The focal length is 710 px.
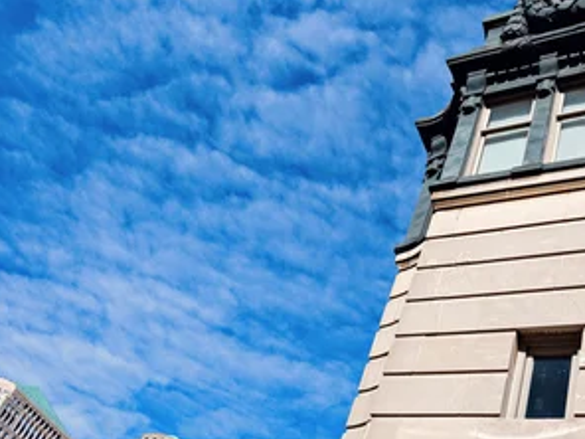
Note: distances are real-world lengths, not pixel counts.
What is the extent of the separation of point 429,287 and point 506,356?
66.3 inches

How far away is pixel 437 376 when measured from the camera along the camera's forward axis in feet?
26.4

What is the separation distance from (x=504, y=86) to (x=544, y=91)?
0.84 meters

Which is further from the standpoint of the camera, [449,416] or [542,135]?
[542,135]

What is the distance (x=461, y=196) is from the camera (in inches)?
407

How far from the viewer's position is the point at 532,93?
11408mm

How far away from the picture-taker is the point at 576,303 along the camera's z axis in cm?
788

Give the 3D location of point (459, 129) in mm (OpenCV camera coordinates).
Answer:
(2756, -1459, 11594)

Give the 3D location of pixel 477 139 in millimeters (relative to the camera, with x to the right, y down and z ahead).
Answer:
(2983, -1271, 11332)

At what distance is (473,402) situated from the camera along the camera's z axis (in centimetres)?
751

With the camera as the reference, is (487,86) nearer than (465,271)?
No

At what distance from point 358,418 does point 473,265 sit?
8.05ft

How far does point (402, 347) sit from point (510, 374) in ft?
4.72

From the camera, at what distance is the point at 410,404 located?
7.90 metres

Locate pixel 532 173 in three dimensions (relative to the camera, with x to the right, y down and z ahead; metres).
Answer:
(3.38, -0.64, 9.84)

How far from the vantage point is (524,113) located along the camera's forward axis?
446 inches

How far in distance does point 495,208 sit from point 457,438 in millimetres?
3735

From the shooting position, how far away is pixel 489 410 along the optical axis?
7342 mm

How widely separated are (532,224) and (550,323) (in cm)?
176

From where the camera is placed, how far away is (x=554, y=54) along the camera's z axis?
11.4m

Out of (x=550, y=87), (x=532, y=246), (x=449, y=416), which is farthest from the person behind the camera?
(x=550, y=87)

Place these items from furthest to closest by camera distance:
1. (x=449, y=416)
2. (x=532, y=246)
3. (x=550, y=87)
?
(x=550, y=87), (x=532, y=246), (x=449, y=416)

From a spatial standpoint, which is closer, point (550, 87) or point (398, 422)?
point (398, 422)
